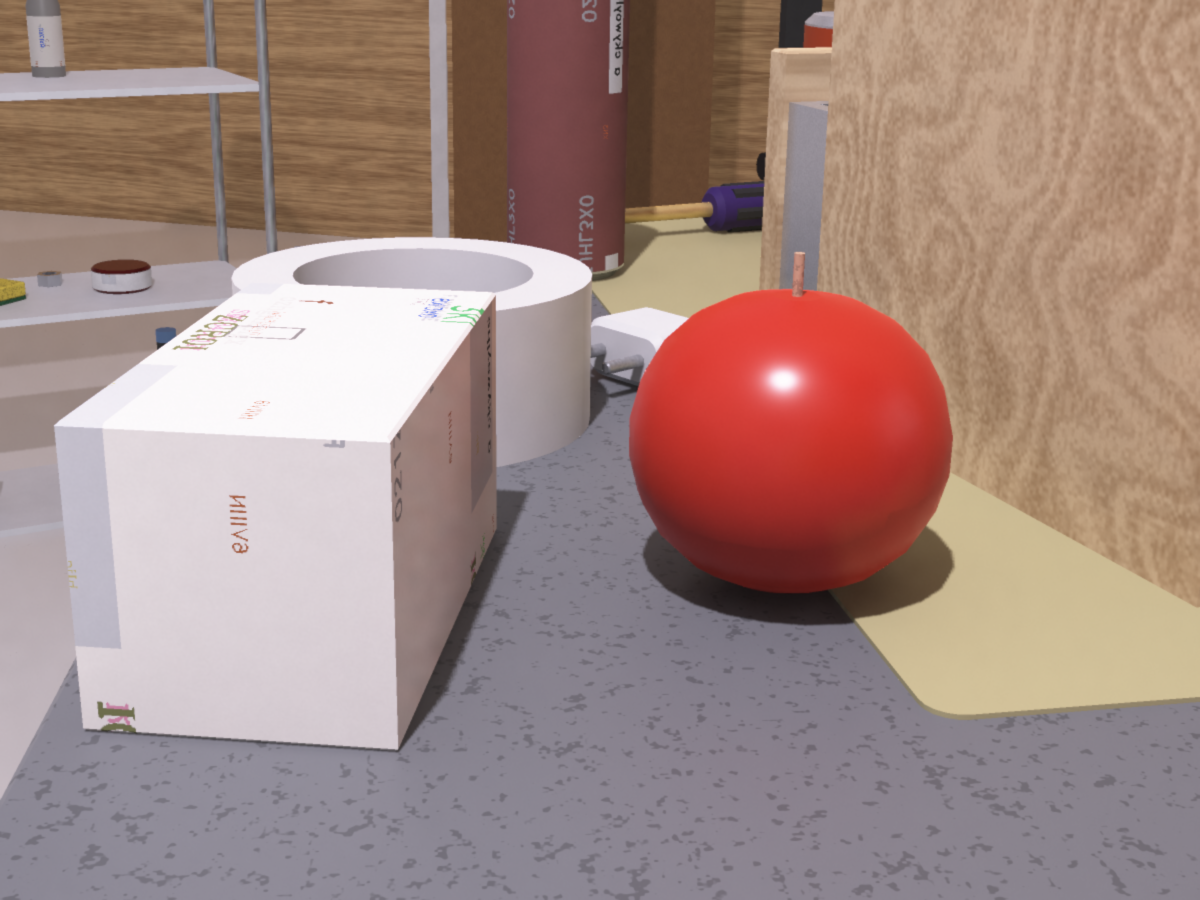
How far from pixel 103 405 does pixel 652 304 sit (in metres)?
0.38

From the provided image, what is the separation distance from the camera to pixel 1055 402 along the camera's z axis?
0.43 m

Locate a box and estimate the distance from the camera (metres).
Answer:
(282, 515), 0.304 metres

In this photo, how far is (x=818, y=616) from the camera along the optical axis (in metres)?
0.38

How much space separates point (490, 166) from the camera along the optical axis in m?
2.74

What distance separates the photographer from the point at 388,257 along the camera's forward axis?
545mm

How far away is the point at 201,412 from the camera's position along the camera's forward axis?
31.0 cm

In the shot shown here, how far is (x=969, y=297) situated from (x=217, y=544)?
0.24m

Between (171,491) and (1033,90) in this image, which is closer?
(171,491)

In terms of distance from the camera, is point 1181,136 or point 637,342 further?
point 637,342

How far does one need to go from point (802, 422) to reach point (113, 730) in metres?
0.16

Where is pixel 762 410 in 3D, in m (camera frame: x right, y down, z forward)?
(0.036, -0.009, 0.354)

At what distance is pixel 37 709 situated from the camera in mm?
1789

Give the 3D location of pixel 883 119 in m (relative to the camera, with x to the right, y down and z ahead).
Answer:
(0.087, -0.101, 0.492)

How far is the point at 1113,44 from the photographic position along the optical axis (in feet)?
1.29

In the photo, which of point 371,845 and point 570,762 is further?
point 570,762

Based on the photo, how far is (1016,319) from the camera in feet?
1.45

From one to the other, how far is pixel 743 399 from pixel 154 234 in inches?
164.69
